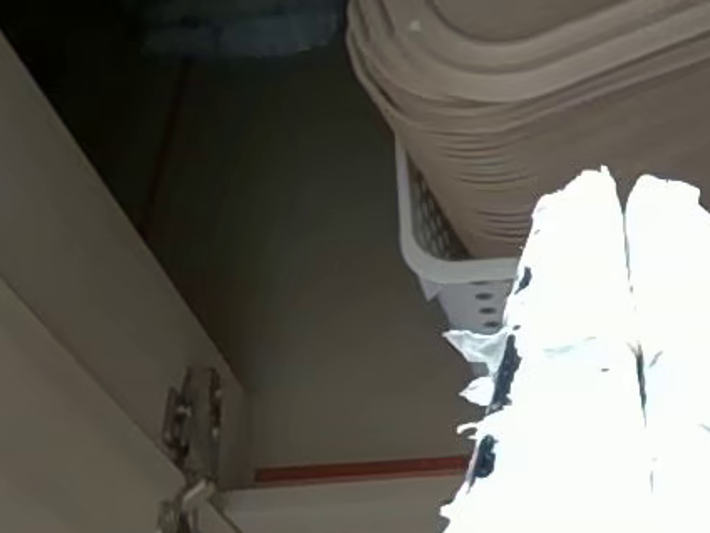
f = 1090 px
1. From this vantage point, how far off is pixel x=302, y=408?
0.739 meters
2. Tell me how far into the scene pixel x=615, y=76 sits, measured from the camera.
0.456 meters
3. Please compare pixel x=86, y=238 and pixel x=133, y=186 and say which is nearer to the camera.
Pixel x=86, y=238
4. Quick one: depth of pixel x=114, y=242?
0.575 meters
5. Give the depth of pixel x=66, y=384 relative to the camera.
0.518 meters
